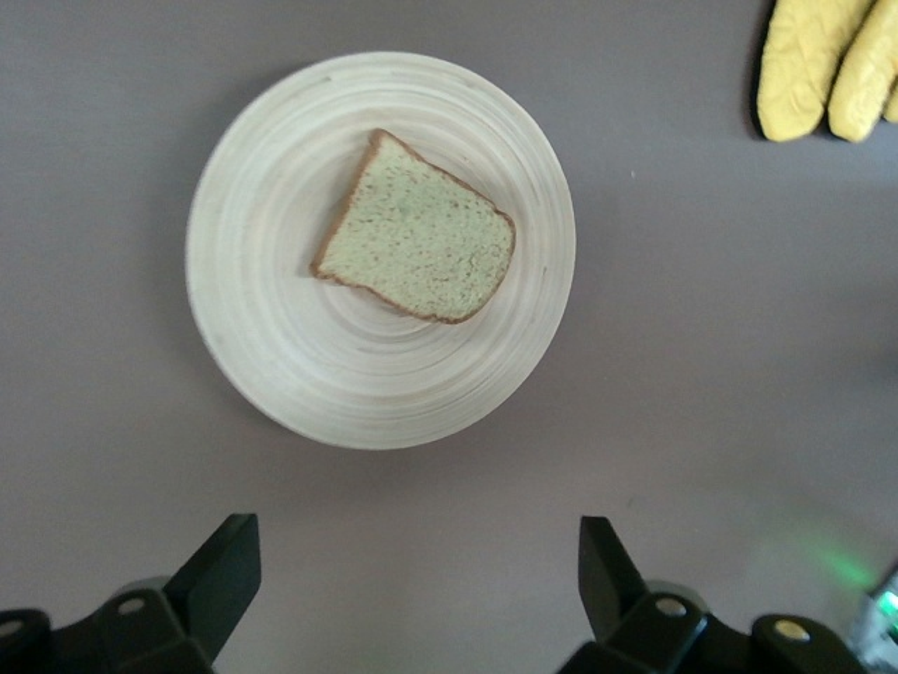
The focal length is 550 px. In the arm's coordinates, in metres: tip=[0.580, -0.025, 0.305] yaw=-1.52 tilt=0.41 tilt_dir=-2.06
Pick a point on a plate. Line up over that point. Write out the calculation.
Plate: at (354, 372)
Going straight down, the gripper lands at: (309, 326)
Gap right in the picture ~ 0.031 m
Gap up in the picture ~ -0.043 m
Picture right, in the arm's axes = (cos(yaw), sin(yaw)) = (cos(-1.52), sin(-1.52)) = (0.051, -0.999)
Picture up, in the arm's axes = (-sin(yaw), cos(yaw)) = (0.999, 0.051)
Move = gap right * picture right + gap up * picture up = 0.031 * (0.051, -0.999) + (-0.043) * (0.999, 0.051) = (-0.041, -0.033) m
Goal = tip + move = (0.580, -0.025) + (-0.041, -0.033) = (0.539, -0.058) m
Length of the move = sqrt((-0.041)**2 + (-0.033)**2) = 0.053 m
Lined up already (within 0.02 m)? 0.053 >= 0.02, so no
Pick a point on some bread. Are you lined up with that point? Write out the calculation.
Bread: at (416, 238)
Going straight down, the gripper lands at: (309, 326)
Gap right in the picture ~ 0.082 m
Gap up in the picture ~ 0.065 m
Picture right, in the arm's axes = (cos(yaw), sin(yaw)) = (cos(-1.52), sin(-1.52)) = (0.051, -0.999)
Picture up, in the arm's axes = (-sin(yaw), cos(yaw)) = (0.999, 0.051)
Move = gap right * picture right + gap up * picture up = 0.082 * (0.051, -0.999) + 0.065 * (0.999, 0.051) = (0.069, -0.079) m
Goal = tip + move = (0.580, -0.025) + (0.069, -0.079) = (0.649, -0.104) m
Length of the move = sqrt(0.069**2 + (-0.079)**2) = 0.105 m
Lined up (within 0.02 m)? 0.105 >= 0.02, so no
